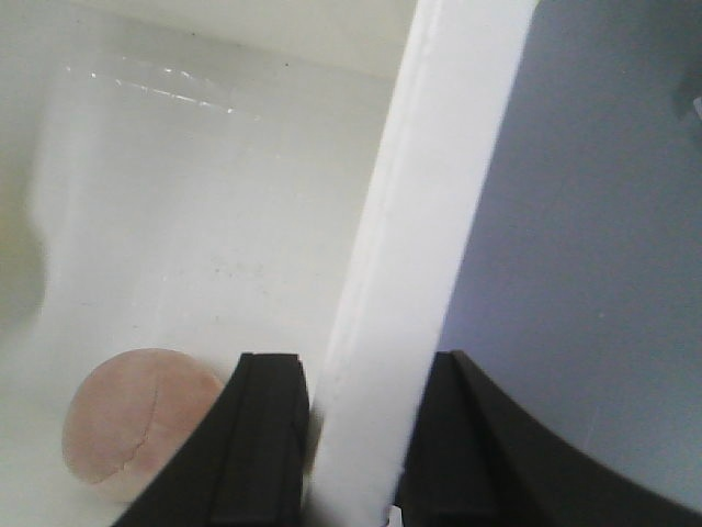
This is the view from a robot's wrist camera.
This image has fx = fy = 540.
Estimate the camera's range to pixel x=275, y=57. Depth: 33.0cm.
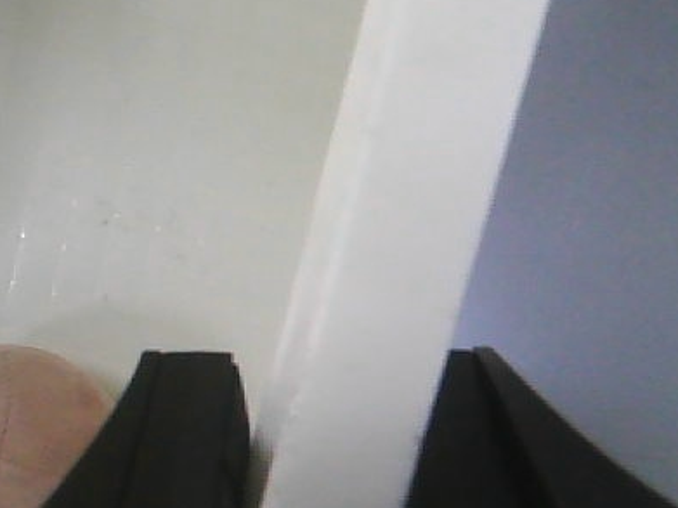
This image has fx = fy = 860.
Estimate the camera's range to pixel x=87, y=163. Depth: 32.4cm.
